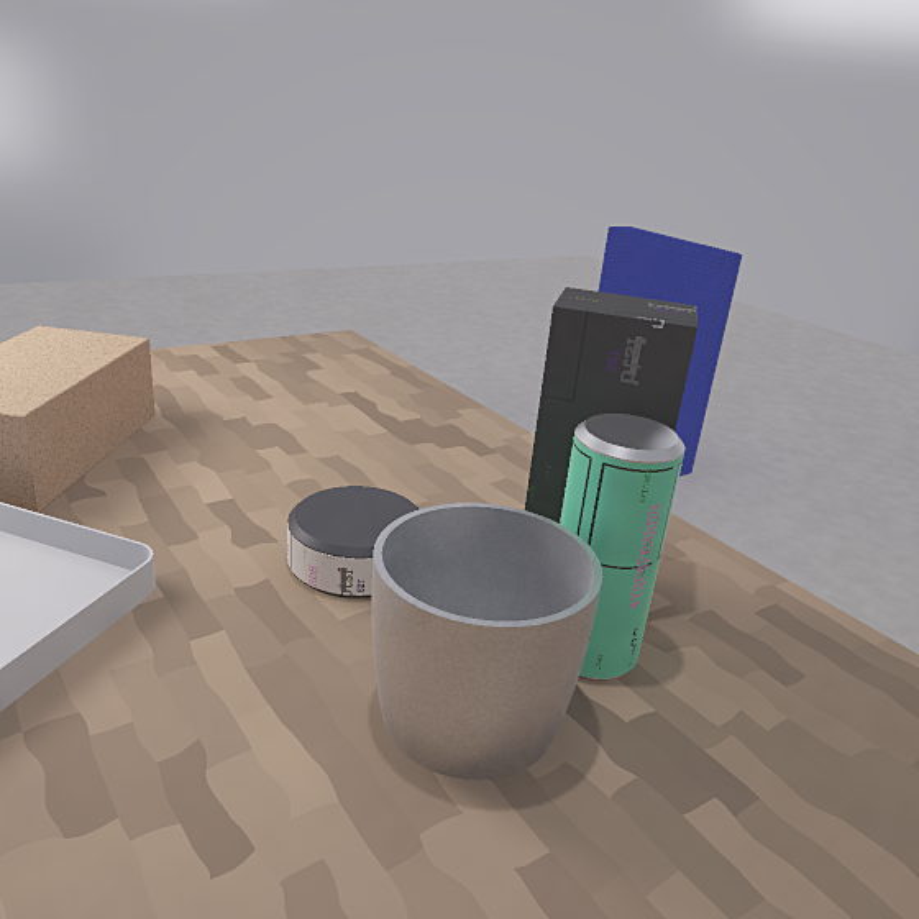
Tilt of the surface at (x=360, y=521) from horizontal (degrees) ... 0
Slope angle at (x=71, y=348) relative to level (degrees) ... 0
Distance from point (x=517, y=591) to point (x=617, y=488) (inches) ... 3
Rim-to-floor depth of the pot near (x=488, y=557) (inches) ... 3
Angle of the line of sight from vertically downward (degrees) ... 65
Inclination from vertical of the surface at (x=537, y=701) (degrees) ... 5
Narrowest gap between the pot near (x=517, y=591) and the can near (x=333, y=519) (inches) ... 2
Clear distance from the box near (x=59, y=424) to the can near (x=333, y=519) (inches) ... 7
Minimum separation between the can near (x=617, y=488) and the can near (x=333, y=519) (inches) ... 3
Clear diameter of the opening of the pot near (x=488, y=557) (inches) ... 4
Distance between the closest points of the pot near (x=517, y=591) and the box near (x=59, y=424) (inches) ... 11
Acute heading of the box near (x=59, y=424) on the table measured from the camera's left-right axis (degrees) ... 85
